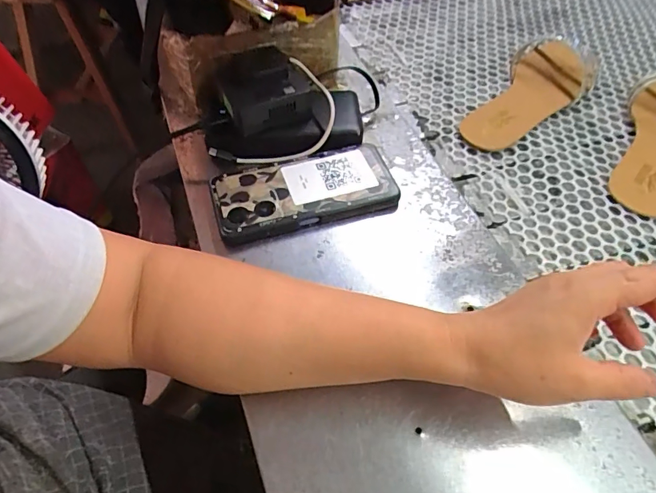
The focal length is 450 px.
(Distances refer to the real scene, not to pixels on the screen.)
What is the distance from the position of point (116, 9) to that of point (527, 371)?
111.1 cm

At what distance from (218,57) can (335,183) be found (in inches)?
6.48

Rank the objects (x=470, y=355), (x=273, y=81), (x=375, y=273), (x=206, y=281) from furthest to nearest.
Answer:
(x=273, y=81) → (x=375, y=273) → (x=206, y=281) → (x=470, y=355)

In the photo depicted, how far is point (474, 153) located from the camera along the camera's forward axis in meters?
0.491

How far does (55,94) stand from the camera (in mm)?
1424

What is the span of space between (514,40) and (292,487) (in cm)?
60.9

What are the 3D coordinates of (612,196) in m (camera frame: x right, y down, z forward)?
(0.279, -0.049, 0.463)

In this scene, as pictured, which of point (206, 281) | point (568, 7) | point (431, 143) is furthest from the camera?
point (568, 7)

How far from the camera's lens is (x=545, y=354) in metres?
0.251

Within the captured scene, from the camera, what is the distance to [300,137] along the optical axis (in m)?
0.430

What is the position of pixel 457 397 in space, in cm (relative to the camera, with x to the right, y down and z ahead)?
(8.7, 10.2, 31.0)

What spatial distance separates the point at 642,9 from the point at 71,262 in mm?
818

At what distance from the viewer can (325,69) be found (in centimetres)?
47.2

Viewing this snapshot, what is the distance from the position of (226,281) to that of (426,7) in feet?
1.861

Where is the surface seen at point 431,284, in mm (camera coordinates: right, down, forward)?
(82, 31, 365)

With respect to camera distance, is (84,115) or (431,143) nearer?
(431,143)

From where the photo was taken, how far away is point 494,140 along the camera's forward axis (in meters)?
0.499

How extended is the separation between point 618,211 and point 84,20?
4.407 ft

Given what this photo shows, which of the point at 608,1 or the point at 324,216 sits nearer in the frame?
the point at 324,216

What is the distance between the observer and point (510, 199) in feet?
1.510

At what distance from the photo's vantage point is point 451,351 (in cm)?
26.3

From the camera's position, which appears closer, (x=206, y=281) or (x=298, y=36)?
(x=206, y=281)

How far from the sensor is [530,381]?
25.2 cm
